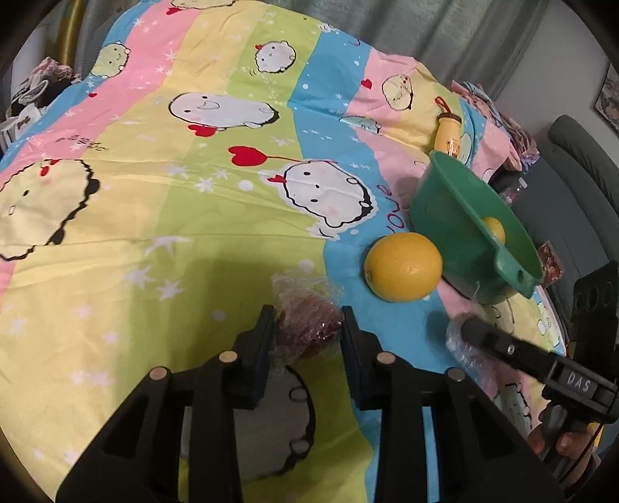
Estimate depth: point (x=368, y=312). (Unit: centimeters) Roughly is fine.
16

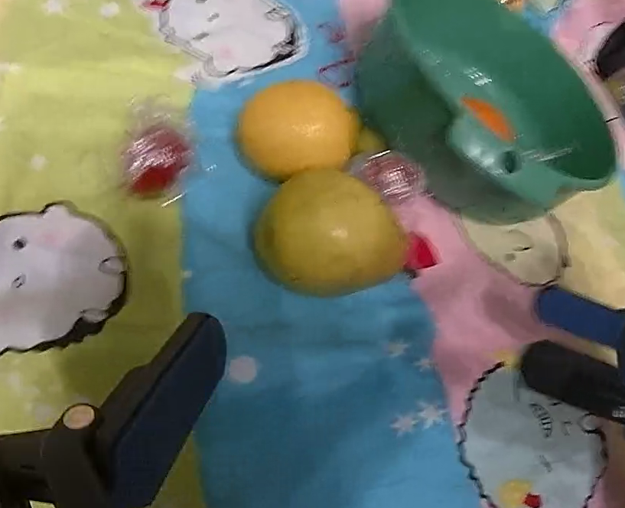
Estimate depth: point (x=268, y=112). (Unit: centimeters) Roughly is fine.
21

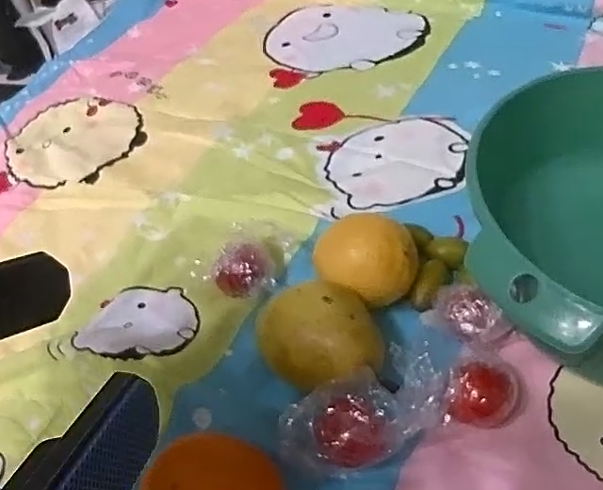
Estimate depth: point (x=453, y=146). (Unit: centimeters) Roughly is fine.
41

